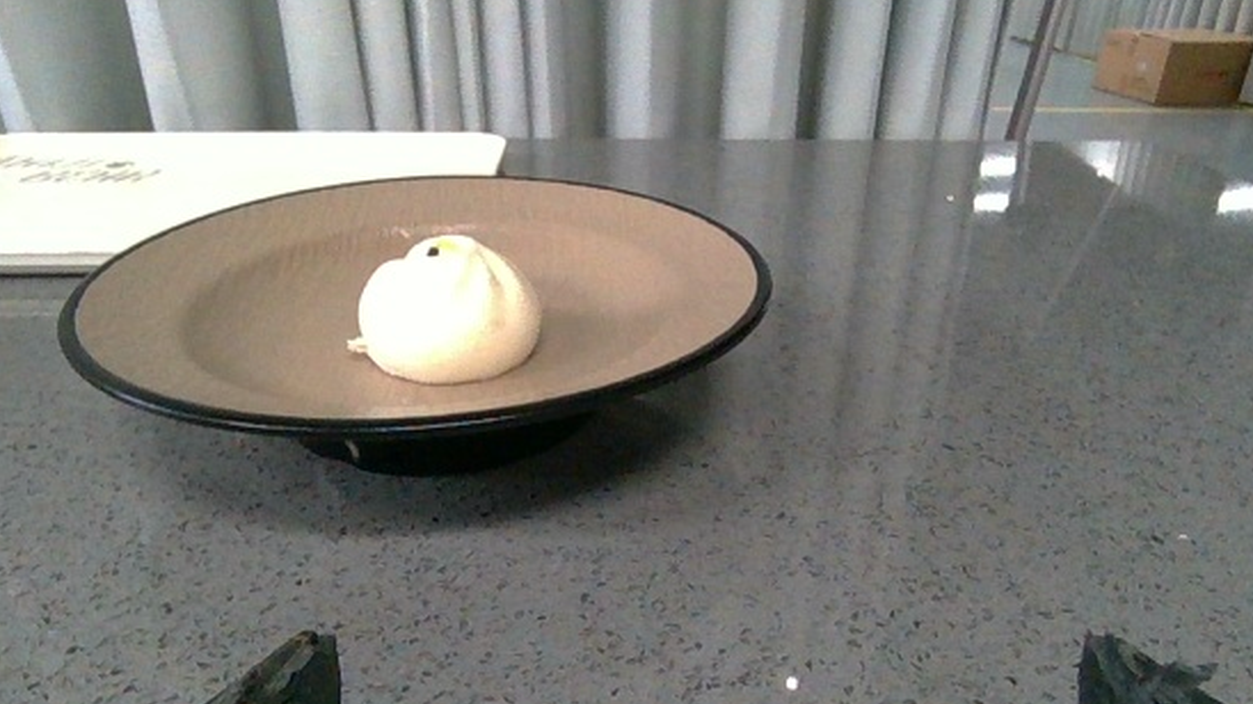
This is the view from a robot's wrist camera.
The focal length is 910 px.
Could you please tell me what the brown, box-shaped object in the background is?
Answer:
A cardboard box.
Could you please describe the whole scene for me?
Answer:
A pale, rounded bun-like object sits on a brown plate with a black rim, resting on a glossy, speckled grey surface. A flat white item with dark writing lies behind the plate on the left, and grey curtain-like folds hang in the background. A cardboard box is visible at the top right, and dark gripper tips show at the bottom edge.
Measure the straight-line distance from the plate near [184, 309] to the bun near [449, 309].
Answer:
around 9.9 cm
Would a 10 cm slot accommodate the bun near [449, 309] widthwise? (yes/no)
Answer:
yes
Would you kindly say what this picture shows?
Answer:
The picture shows a cream-coloured, bun-like object on a round, dark-rimmed plate on a speckled grey surface.
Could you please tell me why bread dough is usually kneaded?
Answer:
Kneading develops the gluten, which makes the dough stretchy and helps it hold its shape.
